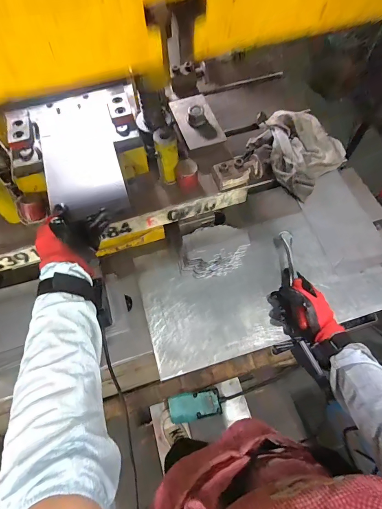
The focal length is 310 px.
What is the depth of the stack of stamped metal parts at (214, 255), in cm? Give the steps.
Opposite edges: (180, 251), (247, 251)
True span ≈ 13.7 cm
Span in the image = 247 − 180 = 67 px
Distance = focal length × true span / span in the image = 310 × 13.7 / 67 = 63.4 cm
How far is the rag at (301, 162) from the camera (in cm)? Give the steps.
Opposite edges: (274, 112), (333, 171)
True span ≈ 20.3 cm
Span in the image = √((333 − 274)² + (171 − 112)²) = 83 px
Distance = focal length × true span / span in the image = 310 × 20.3 / 83 = 75.8 cm
